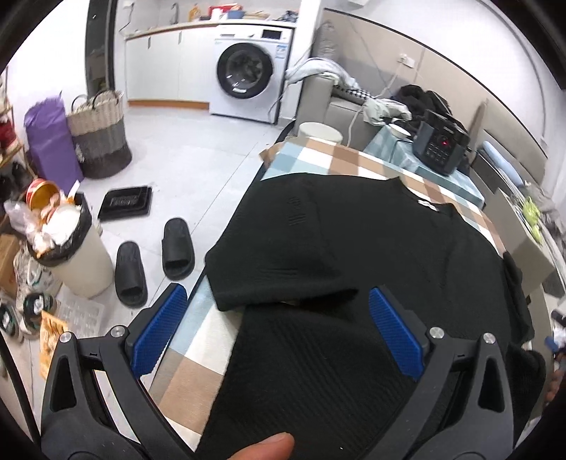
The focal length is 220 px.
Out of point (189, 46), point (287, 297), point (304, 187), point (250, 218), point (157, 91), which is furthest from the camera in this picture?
point (157, 91)

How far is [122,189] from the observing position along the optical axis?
34.34 inches

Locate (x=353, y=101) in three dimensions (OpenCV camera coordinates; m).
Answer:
(0.570, -0.900, 1.384)

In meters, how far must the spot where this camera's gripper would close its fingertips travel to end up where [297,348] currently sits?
0.072

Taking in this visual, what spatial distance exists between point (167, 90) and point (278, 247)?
2.246 m

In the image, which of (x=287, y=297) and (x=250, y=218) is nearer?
(x=287, y=297)

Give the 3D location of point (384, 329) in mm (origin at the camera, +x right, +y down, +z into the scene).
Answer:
(51, 50, 85)

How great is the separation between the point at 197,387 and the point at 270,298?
10.9cm

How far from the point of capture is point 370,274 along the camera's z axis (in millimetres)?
245

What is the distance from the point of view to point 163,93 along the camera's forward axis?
67.16 inches

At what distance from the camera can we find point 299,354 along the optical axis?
0.497ft

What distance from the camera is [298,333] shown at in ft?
0.525

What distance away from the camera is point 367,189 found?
0.379 meters

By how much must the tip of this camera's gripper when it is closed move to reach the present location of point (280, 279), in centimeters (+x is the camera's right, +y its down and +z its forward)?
(0.3, 1.9, 6.9)

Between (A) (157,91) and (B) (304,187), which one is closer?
(B) (304,187)

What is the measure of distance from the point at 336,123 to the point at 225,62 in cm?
100.2

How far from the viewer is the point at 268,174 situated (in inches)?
14.68

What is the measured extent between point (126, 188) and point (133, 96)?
5.694ft

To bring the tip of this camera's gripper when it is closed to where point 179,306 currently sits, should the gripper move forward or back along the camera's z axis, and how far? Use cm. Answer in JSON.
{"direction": "back", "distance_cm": 3.3}

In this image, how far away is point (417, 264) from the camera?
0.882ft

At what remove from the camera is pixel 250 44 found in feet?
4.006

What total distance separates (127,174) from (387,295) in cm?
135.1

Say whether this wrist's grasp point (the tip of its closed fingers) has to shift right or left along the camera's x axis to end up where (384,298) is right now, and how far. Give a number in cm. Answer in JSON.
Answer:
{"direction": "right", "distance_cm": 5.2}

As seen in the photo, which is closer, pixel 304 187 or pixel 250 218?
pixel 250 218

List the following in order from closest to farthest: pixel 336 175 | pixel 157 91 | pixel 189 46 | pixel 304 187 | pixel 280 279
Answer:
1. pixel 280 279
2. pixel 304 187
3. pixel 336 175
4. pixel 189 46
5. pixel 157 91

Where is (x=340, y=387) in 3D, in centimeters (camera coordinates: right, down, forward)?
(5.2, 13.8, 13.9)

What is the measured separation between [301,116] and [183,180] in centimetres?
93.3
